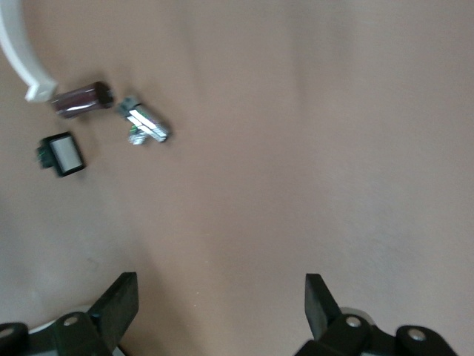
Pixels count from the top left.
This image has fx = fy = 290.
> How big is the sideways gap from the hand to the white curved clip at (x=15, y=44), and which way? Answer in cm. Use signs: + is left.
23.9
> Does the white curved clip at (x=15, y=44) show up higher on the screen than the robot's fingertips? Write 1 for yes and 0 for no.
1
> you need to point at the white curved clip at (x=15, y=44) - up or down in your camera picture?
up
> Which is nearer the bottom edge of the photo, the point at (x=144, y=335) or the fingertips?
the point at (x=144, y=335)
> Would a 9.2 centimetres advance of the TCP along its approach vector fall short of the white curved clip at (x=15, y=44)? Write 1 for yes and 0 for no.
1
